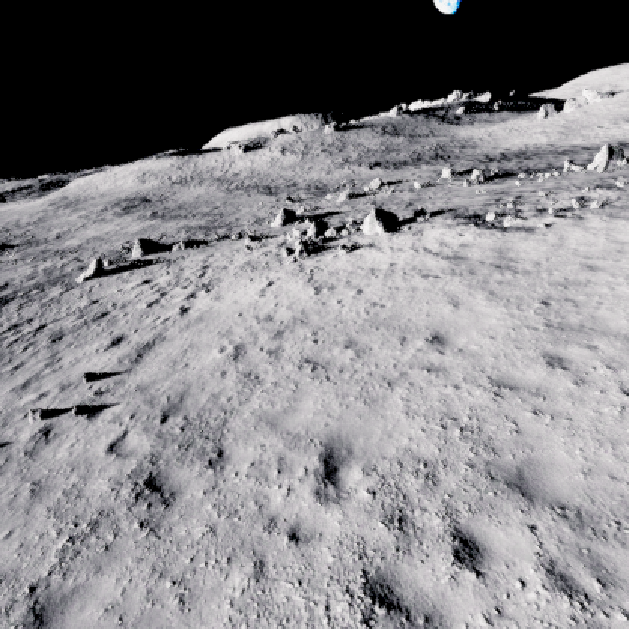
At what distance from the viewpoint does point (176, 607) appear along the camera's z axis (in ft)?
18.5

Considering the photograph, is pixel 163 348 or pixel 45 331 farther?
pixel 45 331

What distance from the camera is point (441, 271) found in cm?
1399

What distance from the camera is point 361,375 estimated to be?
9531 mm

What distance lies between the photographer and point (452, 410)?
7.83 meters

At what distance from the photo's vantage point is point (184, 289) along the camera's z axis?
20511 millimetres

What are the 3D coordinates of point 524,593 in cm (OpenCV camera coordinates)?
(200, 264, 496)

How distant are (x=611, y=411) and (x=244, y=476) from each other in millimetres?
5303

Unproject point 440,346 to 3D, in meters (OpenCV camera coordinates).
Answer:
(2.49, 0.60, 9.84)

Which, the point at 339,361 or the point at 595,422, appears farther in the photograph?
the point at 339,361

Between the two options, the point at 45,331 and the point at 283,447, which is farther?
the point at 45,331

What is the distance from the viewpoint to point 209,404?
9873 mm

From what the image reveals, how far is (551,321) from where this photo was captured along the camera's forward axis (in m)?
9.61

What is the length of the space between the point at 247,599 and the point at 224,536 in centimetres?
105

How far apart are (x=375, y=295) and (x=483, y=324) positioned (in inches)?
151

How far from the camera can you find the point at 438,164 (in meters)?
63.4

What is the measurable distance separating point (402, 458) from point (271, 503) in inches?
76.1

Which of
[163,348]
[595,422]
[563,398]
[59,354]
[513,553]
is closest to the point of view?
[513,553]

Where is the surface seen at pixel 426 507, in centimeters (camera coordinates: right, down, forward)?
(135, 232, 616)

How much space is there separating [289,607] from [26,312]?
22.7 metres

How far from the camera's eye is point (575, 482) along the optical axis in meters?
6.03

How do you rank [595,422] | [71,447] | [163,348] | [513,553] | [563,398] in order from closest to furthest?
[513,553] < [595,422] < [563,398] < [71,447] < [163,348]

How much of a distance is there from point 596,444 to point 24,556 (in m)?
7.83
